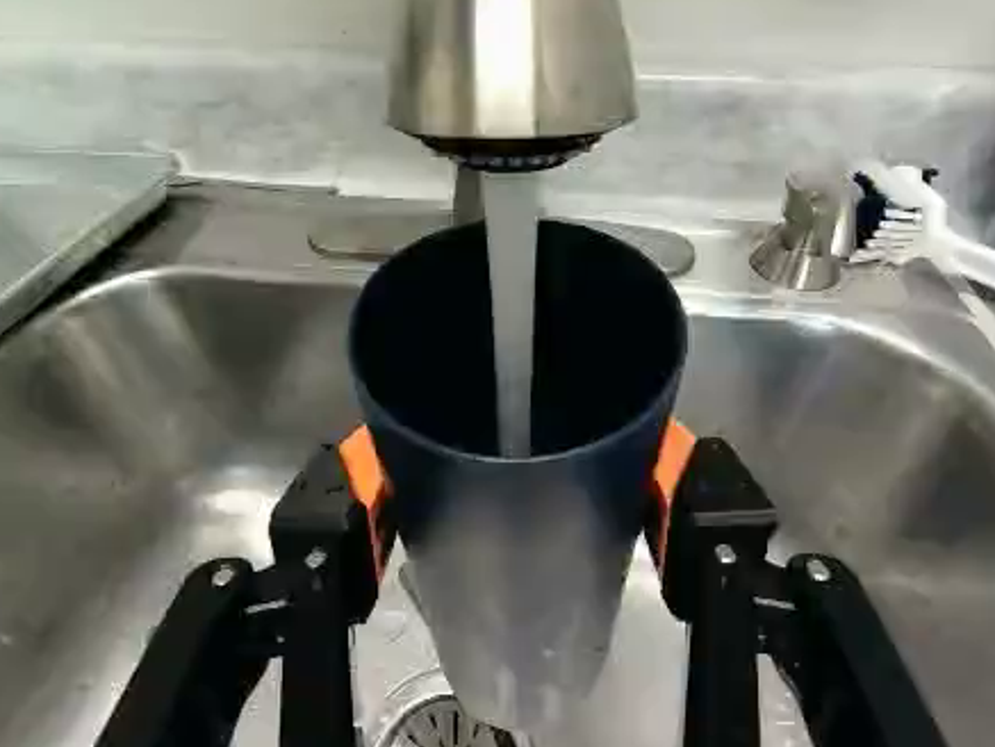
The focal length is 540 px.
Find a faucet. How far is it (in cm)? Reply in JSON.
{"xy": [800, 253], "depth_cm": 33.2}
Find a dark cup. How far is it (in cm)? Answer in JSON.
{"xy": [517, 657], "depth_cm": 14.6}
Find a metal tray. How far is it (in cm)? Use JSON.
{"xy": [21, 235], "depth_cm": 39.1}
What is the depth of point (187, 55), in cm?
40.4
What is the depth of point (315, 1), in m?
0.38
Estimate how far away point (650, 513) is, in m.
0.16
